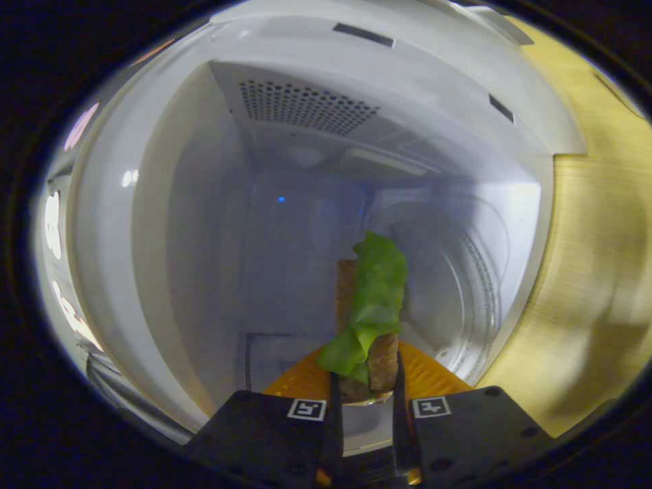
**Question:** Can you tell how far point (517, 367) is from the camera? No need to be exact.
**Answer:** 100 mm

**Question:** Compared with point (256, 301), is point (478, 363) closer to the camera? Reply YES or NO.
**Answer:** YES

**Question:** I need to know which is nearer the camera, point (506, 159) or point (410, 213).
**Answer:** Point (506, 159)

